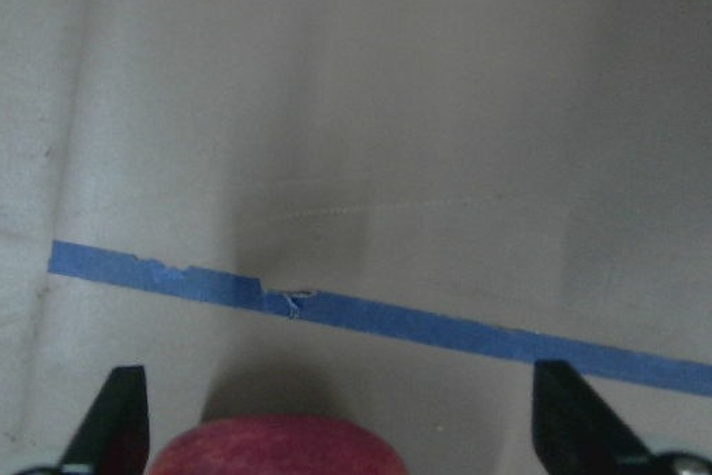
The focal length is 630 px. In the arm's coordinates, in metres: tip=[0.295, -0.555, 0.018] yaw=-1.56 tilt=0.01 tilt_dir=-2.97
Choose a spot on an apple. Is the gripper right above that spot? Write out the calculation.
Apple: pixel (261, 445)
Spot straight below the gripper: (330, 338)
Gap right in the image: about -0.019 m
Gap up in the image: about -0.018 m
Image right, in the arm's axes = (cos(yaw), sin(yaw)) = (cos(-1.56), sin(-1.56)) = (0.011, -1.000)
Image up, in the arm's axes = (-sin(yaw), cos(yaw)) = (1.000, 0.011)
Move = gap right * image right + gap up * image up = -0.019 * (0.011, -1.000) + (-0.018) * (1.000, 0.011) = (-0.018, 0.019) m
Goal = tip + move = (0.295, -0.555) + (-0.018, 0.019) = (0.277, -0.536) m
Length of the move = sqrt((-0.018)^2 + 0.019^2) = 0.026 m
Lined up (within 0.02 m)? 0.026 >= 0.02, so no
